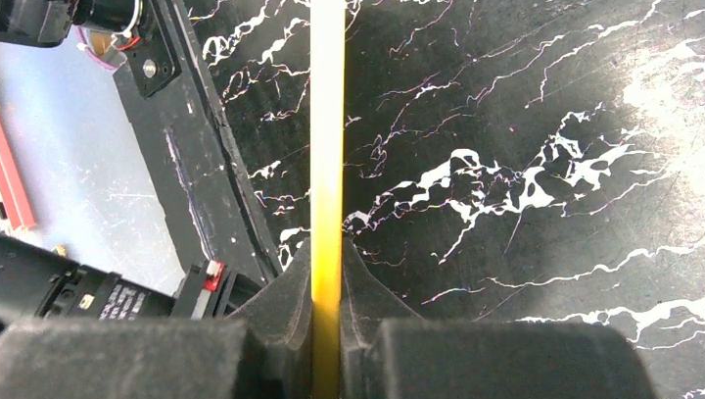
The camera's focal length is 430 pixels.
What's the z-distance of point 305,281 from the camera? Point 305,281 lies at roughly 0.100 metres from the camera.
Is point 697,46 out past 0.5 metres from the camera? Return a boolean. false
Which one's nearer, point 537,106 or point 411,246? Of the two, point 537,106 and point 411,246, the one nearest the camera is point 537,106.
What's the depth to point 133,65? As far as I can tell, point 133,65 is 0.472 metres from the camera.
